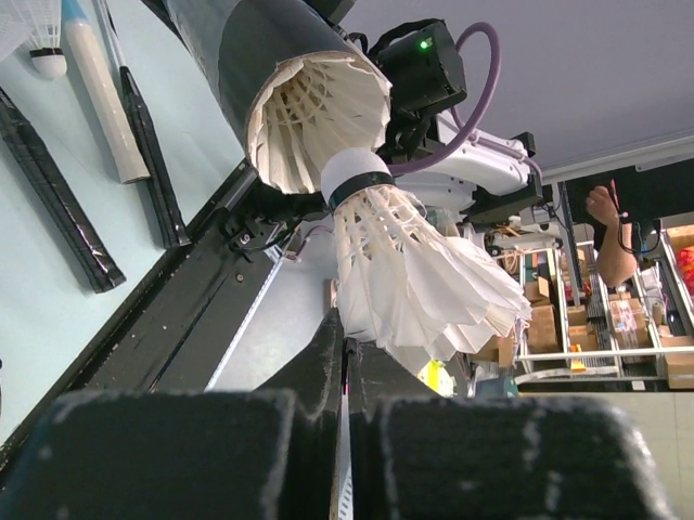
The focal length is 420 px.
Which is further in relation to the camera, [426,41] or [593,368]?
[593,368]

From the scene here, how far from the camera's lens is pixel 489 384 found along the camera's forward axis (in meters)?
4.036

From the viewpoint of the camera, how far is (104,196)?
1.436 feet

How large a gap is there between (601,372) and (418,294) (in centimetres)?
439.8

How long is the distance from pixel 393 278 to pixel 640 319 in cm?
446.1

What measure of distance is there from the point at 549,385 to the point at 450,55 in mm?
4280

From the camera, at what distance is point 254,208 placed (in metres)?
0.614

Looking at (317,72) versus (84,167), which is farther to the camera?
(84,167)

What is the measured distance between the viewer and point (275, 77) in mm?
152

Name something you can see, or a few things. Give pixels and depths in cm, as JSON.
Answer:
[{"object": "shuttlecock", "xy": [418, 271], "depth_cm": 12.6}]

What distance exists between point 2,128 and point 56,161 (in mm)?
48

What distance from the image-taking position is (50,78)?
40.7cm

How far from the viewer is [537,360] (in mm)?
4072

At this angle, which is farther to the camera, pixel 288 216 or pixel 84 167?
pixel 288 216

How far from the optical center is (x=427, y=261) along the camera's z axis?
0.418 feet

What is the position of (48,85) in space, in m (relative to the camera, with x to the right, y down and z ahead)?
(-0.292, -0.172, 0.405)

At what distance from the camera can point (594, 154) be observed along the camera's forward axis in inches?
30.10

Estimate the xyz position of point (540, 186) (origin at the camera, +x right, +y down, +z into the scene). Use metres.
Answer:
(0.252, -0.102, 0.560)
